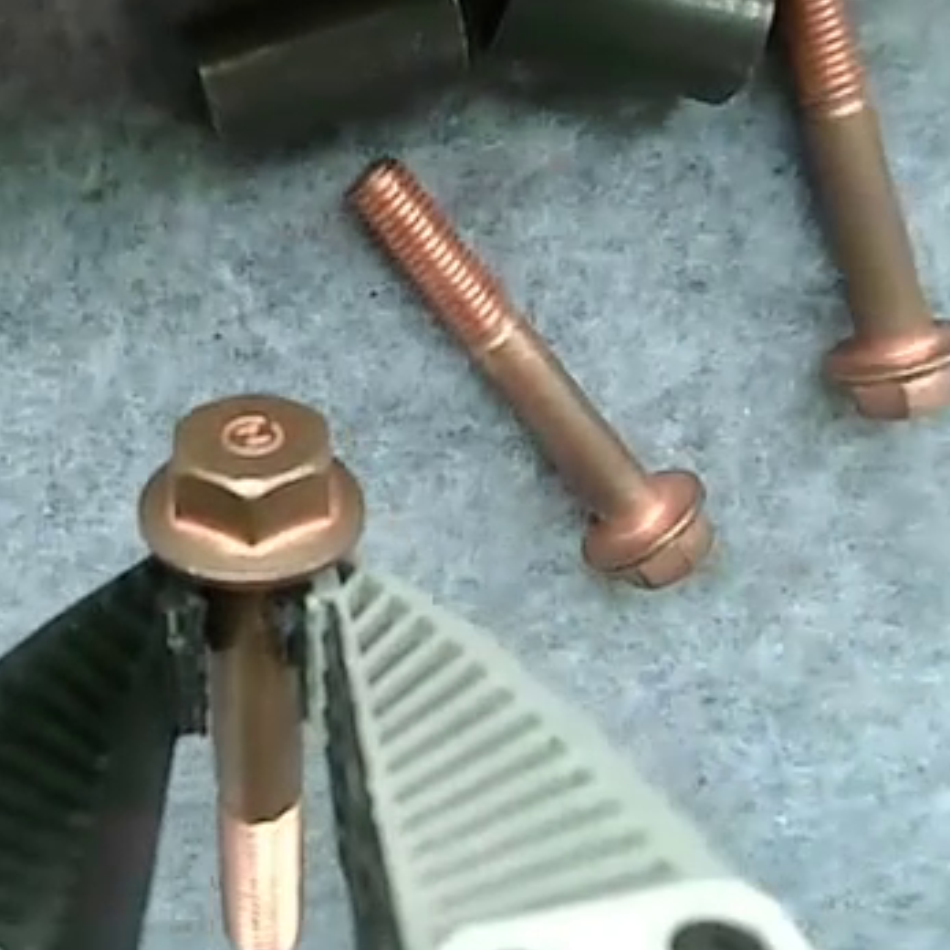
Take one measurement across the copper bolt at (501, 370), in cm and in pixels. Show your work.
Physical size: about 6.7 cm
Opposite edges: (371, 231), (689, 571)
Apparent size = sqrt((689 - 371)^2 + (571 - 231)^2) = 466 px
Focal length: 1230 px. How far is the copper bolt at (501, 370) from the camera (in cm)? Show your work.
Depth = focal length * physical size / apparent size = 1230 * 6.7 / 466 = 17.7 cm
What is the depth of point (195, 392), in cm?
18.2
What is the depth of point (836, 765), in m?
0.21
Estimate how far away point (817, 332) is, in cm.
18.4
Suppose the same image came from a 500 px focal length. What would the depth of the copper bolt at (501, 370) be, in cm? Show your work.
Depth = focal length * physical size / apparent size = 500 * 6.7 / 466 = 7.2 cm
